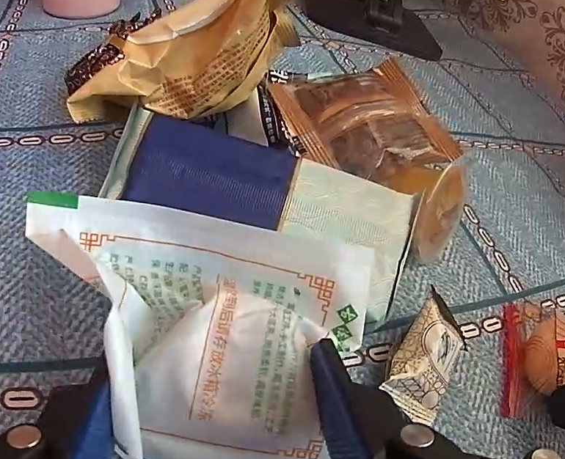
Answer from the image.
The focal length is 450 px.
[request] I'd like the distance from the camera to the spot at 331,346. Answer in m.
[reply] About 0.111 m.
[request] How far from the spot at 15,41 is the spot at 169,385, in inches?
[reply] Looks like 10.5 in.
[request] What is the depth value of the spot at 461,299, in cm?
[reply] Around 18.9 cm.
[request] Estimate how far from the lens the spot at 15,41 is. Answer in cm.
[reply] It's about 24.7 cm away.
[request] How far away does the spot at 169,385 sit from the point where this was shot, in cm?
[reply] Roughly 10.5 cm from the viewpoint.
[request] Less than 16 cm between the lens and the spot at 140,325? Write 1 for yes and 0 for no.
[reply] 1
